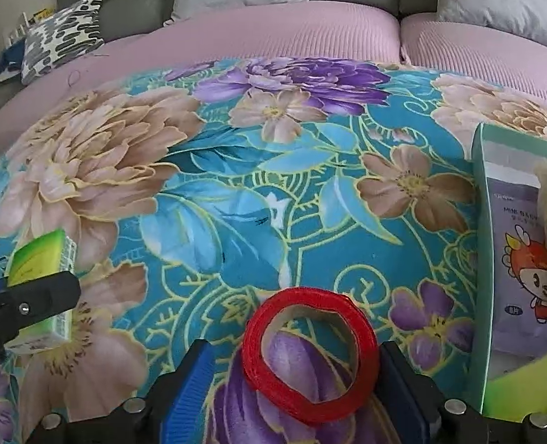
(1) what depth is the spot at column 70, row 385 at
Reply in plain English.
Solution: Measured from the camera, the spot at column 70, row 385 is 12.3 cm away.
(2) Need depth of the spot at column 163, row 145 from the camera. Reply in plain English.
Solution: The distance between the lens and the spot at column 163, row 145 is 24.3 cm.
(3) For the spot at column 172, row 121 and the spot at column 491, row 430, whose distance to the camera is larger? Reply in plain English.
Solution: As for the spot at column 172, row 121 and the spot at column 491, row 430, the farther away is the spot at column 172, row 121.
